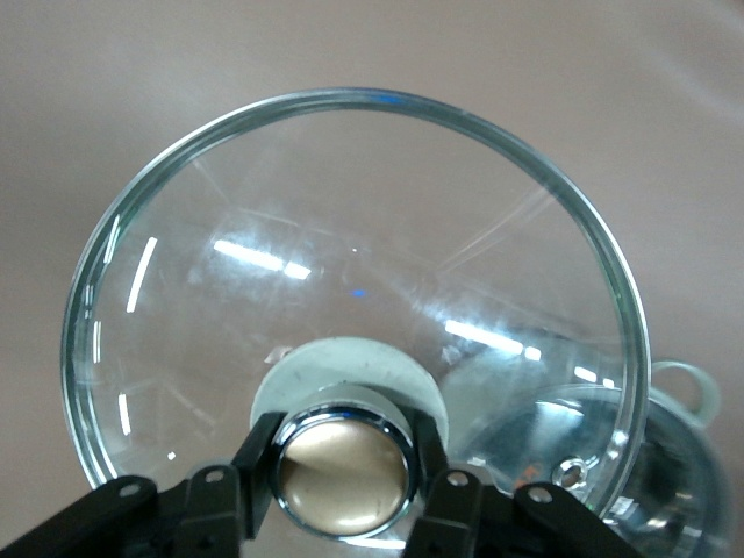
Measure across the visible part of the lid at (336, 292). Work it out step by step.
Physical size ≈ 22.9 cm
Opposite edges: (75, 278), (640, 310)
Apparent size = √((640 − 75)² + (310 − 278)²) = 566 px
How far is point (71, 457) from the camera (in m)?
0.518
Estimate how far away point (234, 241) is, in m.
0.237
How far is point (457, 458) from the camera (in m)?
0.217
